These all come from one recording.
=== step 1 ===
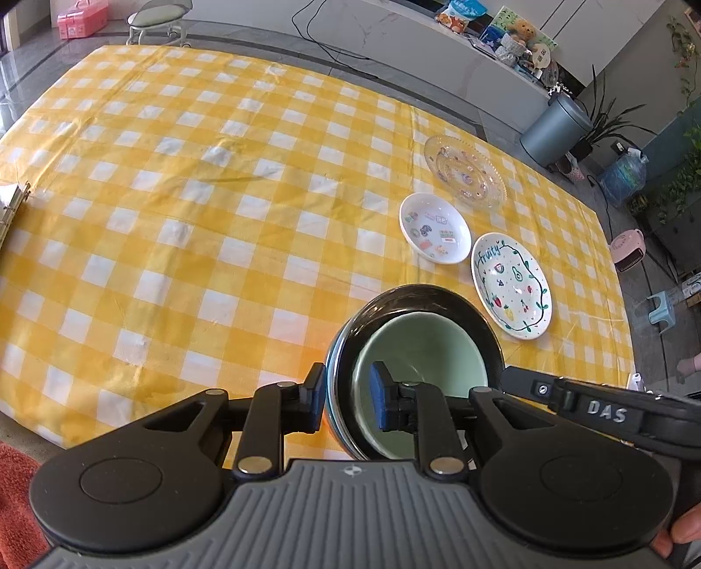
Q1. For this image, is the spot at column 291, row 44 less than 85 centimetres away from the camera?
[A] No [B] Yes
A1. A

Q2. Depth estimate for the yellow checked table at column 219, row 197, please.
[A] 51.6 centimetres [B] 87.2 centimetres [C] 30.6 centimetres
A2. C

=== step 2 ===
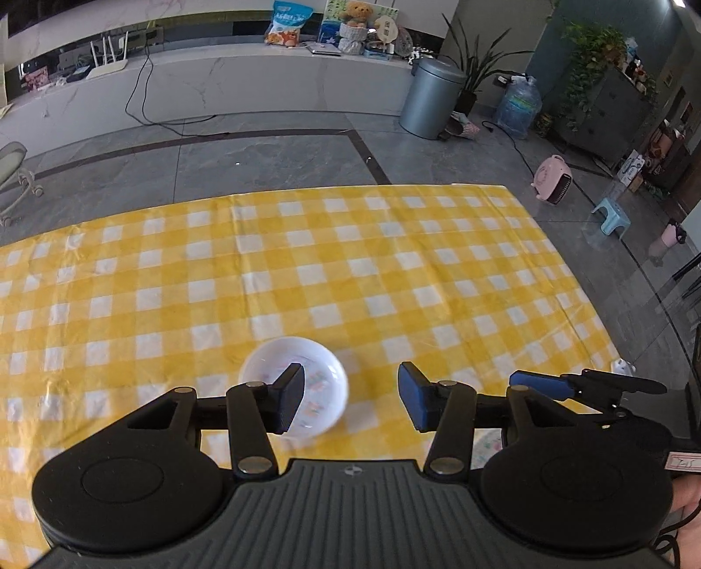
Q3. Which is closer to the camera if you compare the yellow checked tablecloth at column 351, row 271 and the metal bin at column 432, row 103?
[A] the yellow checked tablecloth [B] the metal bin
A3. A

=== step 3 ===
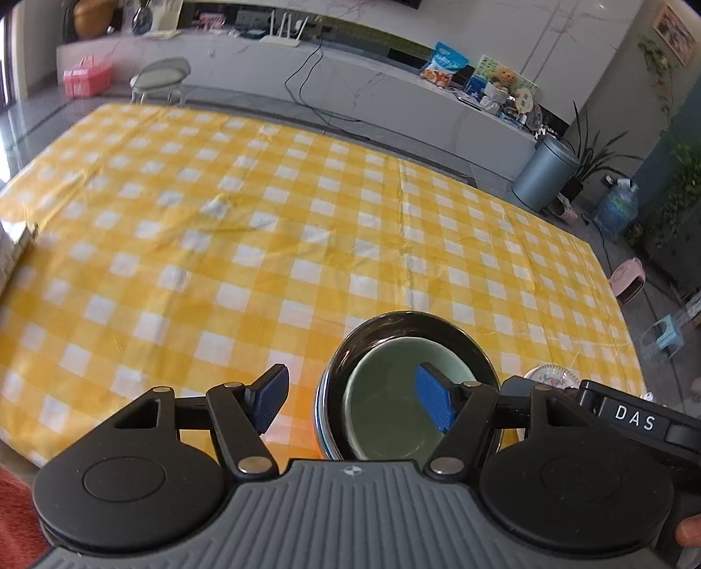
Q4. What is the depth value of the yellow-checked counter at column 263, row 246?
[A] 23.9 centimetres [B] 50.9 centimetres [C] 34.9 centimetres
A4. C

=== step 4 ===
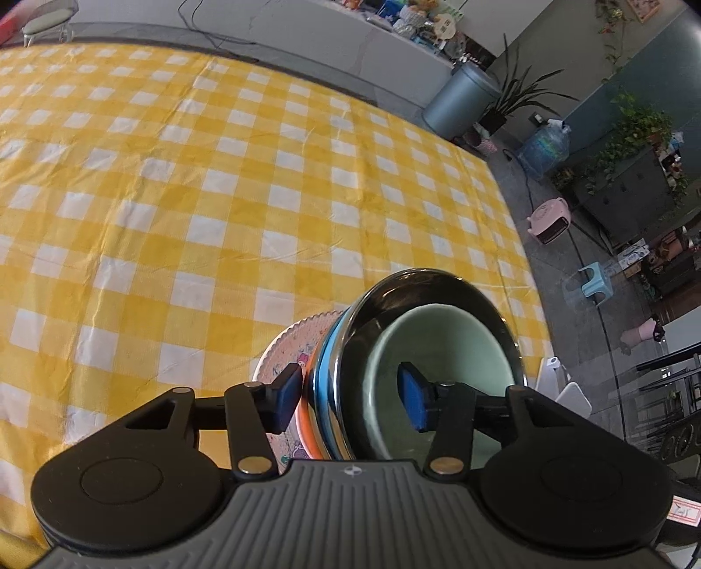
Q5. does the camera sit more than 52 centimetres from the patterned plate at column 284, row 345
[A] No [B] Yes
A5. A

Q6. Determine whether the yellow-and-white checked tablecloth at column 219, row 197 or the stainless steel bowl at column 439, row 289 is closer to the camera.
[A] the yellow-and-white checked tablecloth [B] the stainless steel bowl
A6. B

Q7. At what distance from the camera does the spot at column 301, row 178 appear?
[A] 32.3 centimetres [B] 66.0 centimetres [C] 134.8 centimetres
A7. A

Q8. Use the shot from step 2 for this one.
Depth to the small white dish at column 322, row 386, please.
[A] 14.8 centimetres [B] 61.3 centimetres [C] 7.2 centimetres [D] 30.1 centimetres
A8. D

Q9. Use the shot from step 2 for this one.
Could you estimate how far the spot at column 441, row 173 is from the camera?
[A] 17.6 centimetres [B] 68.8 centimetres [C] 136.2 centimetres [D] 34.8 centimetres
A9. C

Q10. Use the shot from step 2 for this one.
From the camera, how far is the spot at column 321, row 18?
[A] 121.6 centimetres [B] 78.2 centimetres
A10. A

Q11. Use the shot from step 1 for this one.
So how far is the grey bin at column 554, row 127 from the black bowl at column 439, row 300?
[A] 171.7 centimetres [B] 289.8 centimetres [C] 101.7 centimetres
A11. A

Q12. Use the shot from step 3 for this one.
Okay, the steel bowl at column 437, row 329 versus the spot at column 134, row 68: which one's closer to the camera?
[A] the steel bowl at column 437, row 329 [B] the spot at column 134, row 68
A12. A

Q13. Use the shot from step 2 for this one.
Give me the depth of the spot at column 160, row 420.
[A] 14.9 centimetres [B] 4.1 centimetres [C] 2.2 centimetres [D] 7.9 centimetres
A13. D

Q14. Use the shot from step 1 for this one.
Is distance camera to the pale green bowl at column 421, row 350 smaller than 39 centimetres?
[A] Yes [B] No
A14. A

